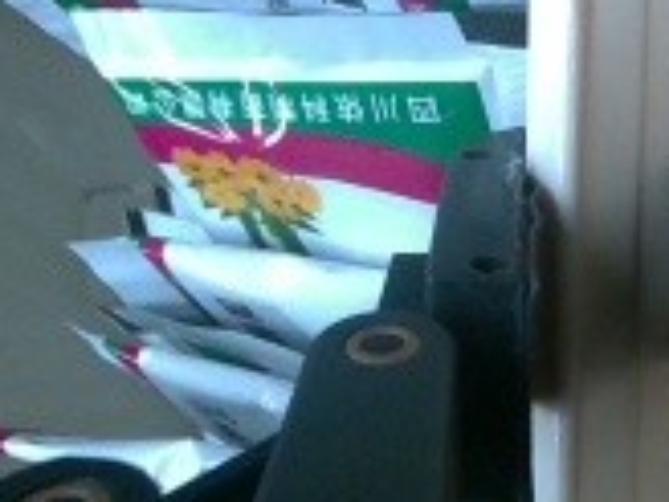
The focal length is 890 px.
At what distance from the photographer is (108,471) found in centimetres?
6.9

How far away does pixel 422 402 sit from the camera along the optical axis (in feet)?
0.218

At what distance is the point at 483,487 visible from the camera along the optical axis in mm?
78

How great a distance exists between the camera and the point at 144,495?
6.6cm

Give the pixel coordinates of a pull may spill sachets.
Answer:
[287,128]

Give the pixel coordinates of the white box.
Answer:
(593, 59)

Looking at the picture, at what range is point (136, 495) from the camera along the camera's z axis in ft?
0.218

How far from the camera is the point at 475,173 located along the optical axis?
0.086 meters

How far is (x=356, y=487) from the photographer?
0.197ft
